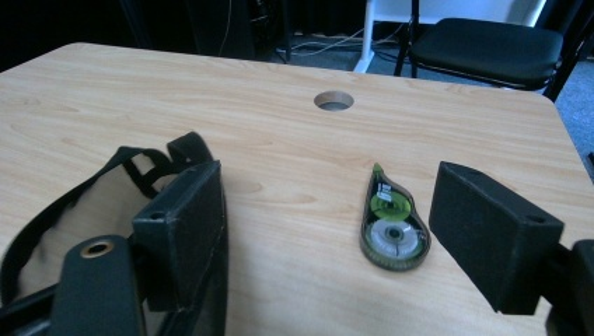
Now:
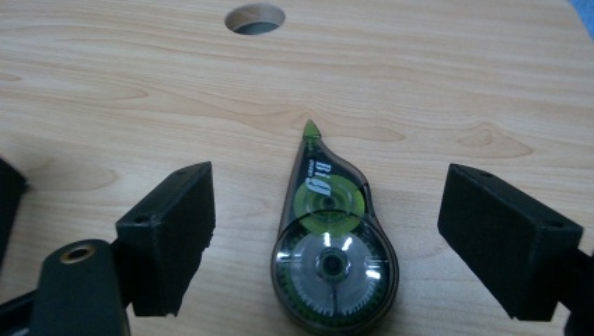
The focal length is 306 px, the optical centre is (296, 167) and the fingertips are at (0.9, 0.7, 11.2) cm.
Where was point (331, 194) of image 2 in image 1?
[392, 200]
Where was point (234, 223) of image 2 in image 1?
[334, 215]
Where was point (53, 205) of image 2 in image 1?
[230, 199]
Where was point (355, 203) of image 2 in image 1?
[405, 206]
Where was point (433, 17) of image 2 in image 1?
[453, 105]
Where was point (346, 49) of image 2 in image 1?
[395, 123]
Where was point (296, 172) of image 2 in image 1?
[370, 189]
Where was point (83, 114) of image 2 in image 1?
[234, 151]
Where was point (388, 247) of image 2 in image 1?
[425, 228]
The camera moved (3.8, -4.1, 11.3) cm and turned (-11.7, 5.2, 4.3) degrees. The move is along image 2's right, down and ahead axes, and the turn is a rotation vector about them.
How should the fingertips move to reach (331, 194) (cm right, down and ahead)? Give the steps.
In image 1: (392, 200)
Lens distortion: small
With the camera's turn undone = (392, 200) rotated by (11.7, -5.2, -4.3) degrees = (362, 131)
Disparity in y = 131 − 194 = -63 px
Pixels from centre = 131 − 167 = -36 px
Depth = (focal length × move down − pixels from centre × move ahead) ÷ disparity = (306 × (-4.1) − (-36) × 11.3) ÷ (-63) = (-1254.6 − (-406.8)) ÷ (-63) = -847.8 ÷ (-63) = 13.5 cm
Right of the camera = (x − centre x) × depth ÷ focal length = (331 − 296) × 13.5 ÷ 306 = 1.5 cm
Down from the camera = (y − centre y) × depth ÷ focal length = (194 − 167) × 13.5 ÷ 306 = 1.2 cm
Offset = (right, down, depth) − fingertips = (1.5, 1.2, 13.5) − (0.9, 0.7, 11.2) = (0.6, 0.5, 2.3) cm
Between the fingers? no
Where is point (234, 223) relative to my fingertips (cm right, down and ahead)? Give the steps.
In image 1: (334, 215)
Lens distortion: small
With the camera's turn undone = (334, 215) rotated by (11.7, -5.2, -4.3) degrees = (307, 150)
Disparity in x = 307 − 234 = 73 px
Pixels from centre = 307 − 296 = 11 px
Depth = (focal length × move right − pixels from centre × move ahead) ÷ disparity = (306 × 3.8 − 11 × 11.3) ÷ 73 = (1162.8 − 124.3) ÷ 73 = 1038.5 ÷ 73 = 14.2 cm
Right of the camera = (x − centre x) × depth ÷ focal length = (234 − 296) × 14.2 ÷ 306 = -2.9 cm
Down from the camera = (y − centre y) × depth ÷ focal length = (223 − 167) × 14.2 ÷ 306 = 2.6 cm
Offset = (right, down, depth) − fingertips = (-2.9, 2.6, 14.2) − (0.9, 0.7, 11.2) = (-3.8, 1.9, 3.0) cm
Between the fingers? no
